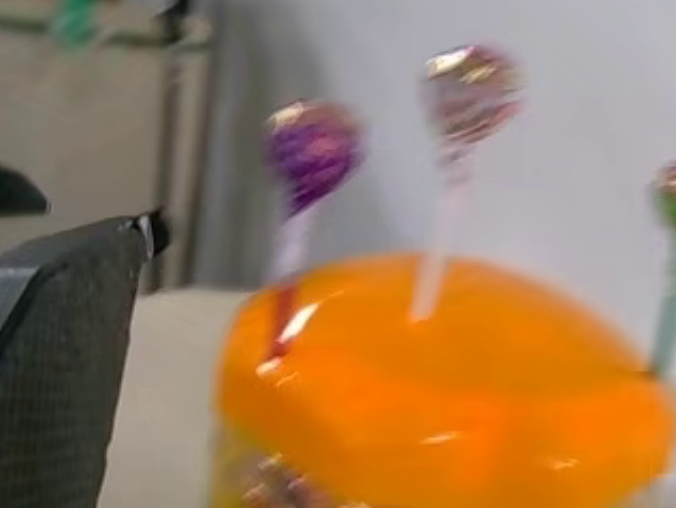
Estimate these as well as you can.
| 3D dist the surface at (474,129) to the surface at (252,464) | 115 mm |
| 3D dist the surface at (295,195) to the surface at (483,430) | 81 mm |
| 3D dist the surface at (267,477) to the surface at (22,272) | 176 mm |
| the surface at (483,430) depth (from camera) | 221 mm |
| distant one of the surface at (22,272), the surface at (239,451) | The surface at (239,451) |
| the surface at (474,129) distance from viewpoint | 234 mm |
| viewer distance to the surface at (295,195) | 237 mm |
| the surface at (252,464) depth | 247 mm |
